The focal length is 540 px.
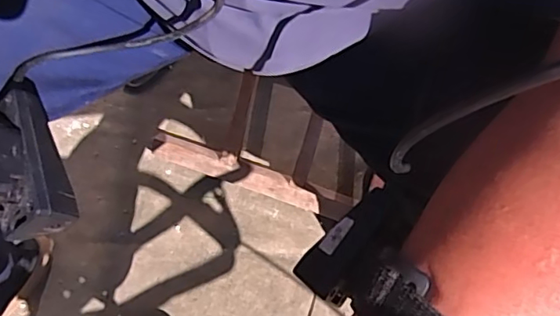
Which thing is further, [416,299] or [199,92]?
[199,92]

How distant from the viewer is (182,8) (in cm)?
33.2

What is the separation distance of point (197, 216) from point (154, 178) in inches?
3.17

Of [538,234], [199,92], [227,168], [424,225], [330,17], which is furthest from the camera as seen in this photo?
[199,92]

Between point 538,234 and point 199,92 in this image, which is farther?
point 199,92

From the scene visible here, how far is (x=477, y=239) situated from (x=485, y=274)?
15mm

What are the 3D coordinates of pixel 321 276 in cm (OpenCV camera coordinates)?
(2.3, 6.6, 30.7)

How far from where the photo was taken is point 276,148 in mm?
785

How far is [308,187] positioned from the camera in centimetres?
73.4

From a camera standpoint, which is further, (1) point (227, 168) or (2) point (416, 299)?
(1) point (227, 168)

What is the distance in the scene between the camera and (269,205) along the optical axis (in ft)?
2.45

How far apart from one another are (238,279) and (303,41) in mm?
427

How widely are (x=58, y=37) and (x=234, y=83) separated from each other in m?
0.53

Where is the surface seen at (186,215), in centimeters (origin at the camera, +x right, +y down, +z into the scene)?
(-12.7, 7.7, 72.9)

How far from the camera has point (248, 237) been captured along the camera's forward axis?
2.376ft

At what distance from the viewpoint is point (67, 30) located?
336 millimetres

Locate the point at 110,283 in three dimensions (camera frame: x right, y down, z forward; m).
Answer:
(-0.217, 0.159, 0.685)

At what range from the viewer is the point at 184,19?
33.7 centimetres

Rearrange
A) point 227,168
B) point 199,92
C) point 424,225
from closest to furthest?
point 424,225
point 227,168
point 199,92

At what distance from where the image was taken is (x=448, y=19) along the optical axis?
40.3 cm

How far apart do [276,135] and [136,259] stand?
26.1 centimetres

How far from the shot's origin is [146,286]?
68.2 cm

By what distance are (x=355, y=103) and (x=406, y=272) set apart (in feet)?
0.63
